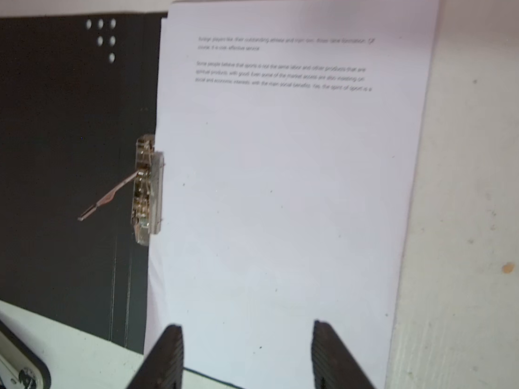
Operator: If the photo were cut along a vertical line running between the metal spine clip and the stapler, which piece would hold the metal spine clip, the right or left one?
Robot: right
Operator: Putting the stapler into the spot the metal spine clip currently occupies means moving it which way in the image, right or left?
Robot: right
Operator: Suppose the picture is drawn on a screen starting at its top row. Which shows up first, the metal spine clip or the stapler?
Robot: the metal spine clip
